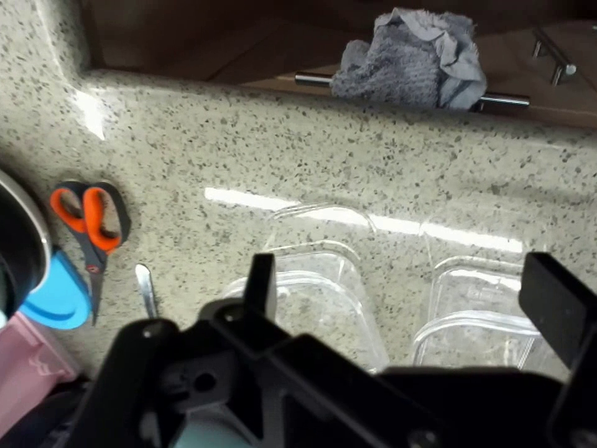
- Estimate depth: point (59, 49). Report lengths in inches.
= 14.5
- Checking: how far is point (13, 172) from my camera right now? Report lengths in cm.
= 44.8
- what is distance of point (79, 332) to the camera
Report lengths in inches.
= 22.2
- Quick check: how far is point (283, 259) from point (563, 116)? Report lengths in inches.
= 11.9
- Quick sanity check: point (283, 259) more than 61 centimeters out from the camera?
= No.
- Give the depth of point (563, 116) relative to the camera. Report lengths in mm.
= 432
